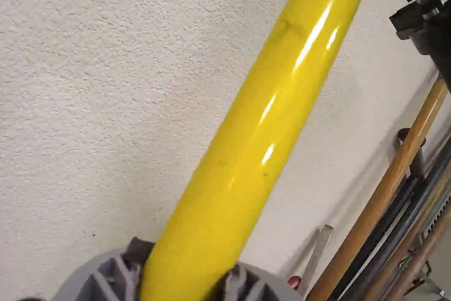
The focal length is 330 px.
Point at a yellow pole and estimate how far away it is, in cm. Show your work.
Position in the image: (217, 212)
Opposite edges: (231, 107), (295, 141)
Size in the image = √((295 − 231)² + (141 − 107)²) = 72 px
Physical size ≈ 2.4 cm
Distance = focal length × physical size / size in the image = 330 × 2.4 / 72 = 11.0 cm
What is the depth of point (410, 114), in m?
0.70
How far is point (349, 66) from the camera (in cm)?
50.5
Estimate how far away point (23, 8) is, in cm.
24.8
